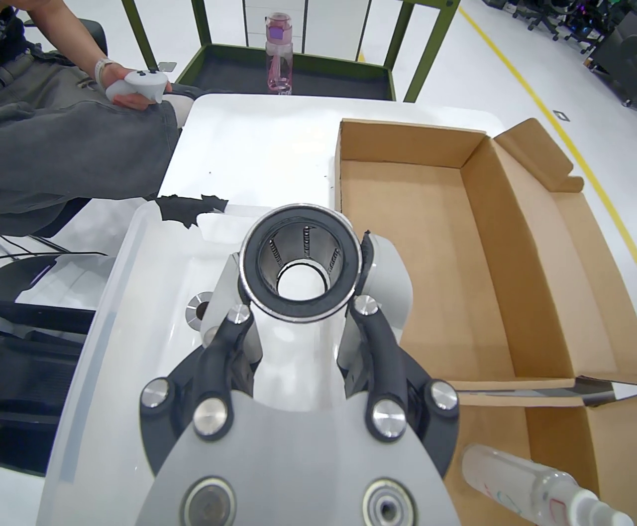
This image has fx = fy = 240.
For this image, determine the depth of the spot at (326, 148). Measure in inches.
The camera sees the spot at (326, 148) at a depth of 15.5in.
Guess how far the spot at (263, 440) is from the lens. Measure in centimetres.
Along the camera's viewing axis, the spot at (263, 440) is 5.3cm out.
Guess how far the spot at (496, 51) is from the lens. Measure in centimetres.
The estimated depth of the spot at (496, 51) from the camera is 199.8cm.
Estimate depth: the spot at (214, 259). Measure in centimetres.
In camera coordinates, the spot at (214, 259) has a depth of 30.0cm.
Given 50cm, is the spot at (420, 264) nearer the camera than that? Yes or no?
yes
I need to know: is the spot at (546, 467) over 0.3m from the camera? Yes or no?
no
